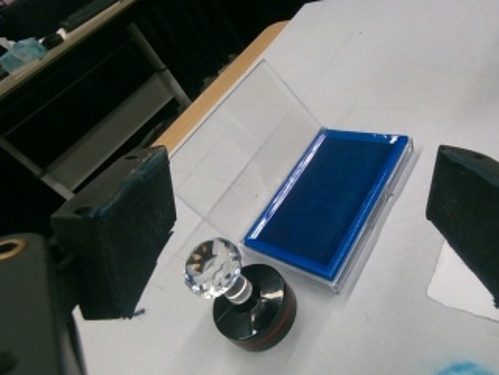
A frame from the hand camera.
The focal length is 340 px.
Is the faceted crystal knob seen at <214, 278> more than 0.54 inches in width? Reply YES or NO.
YES
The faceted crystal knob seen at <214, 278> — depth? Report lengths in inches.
7.2 inches
